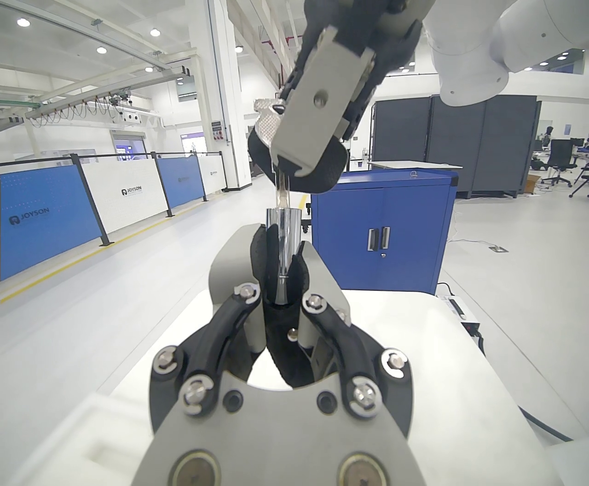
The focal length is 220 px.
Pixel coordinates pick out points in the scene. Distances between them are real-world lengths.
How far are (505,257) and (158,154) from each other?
5.150 meters

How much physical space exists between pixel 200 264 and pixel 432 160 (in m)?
3.715

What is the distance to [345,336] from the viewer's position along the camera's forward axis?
0.253ft

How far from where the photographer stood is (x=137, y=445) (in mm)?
242

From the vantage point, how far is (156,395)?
0.206ft

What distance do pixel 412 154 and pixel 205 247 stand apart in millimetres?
3421

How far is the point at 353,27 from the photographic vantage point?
0.082 metres

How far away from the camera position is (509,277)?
1.543 metres

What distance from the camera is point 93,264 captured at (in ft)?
7.798

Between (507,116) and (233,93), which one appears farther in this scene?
(233,93)

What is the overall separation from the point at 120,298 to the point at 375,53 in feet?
6.965

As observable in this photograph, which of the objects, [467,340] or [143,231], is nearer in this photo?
[467,340]

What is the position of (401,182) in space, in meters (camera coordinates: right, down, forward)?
(0.510, -0.277, 0.924)

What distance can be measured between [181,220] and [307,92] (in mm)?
4185

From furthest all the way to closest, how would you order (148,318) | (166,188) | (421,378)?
1. (166,188)
2. (148,318)
3. (421,378)

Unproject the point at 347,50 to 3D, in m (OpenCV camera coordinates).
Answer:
(0.027, -0.080, 0.086)

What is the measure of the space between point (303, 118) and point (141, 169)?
4.320 meters

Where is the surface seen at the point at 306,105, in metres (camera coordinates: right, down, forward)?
(0.011, -0.062, 0.095)

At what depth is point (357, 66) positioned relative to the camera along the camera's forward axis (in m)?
0.087

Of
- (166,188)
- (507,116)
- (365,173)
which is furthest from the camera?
(166,188)

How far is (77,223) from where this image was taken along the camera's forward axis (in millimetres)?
2596

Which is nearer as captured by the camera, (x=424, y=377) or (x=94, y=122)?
(x=424, y=377)

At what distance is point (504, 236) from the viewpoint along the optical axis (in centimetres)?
216.3
